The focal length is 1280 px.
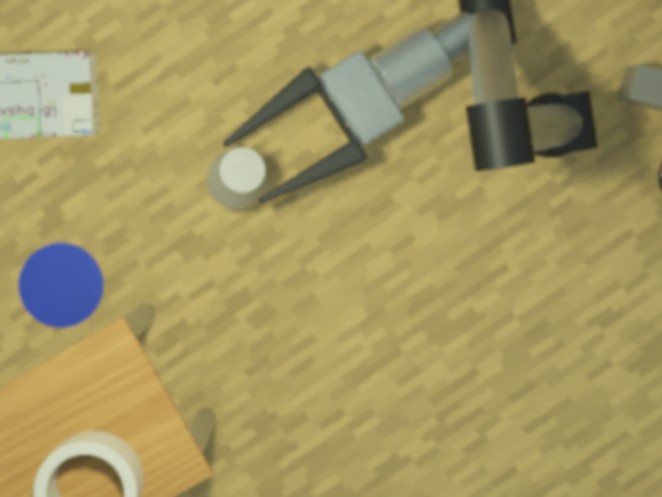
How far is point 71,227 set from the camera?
154.1cm

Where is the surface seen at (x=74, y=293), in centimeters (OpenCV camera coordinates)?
(-30.9, 5.4, 154.3)

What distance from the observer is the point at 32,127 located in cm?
148.1

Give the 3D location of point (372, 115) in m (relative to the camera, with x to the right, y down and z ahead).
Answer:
(0.046, -0.146, 1.401)

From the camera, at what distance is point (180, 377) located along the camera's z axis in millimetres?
1555

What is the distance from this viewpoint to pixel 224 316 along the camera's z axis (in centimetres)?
155.0

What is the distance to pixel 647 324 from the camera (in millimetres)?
1553

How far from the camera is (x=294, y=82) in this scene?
54.59 inches

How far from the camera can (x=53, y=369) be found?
4.211 feet

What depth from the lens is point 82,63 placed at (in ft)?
4.844
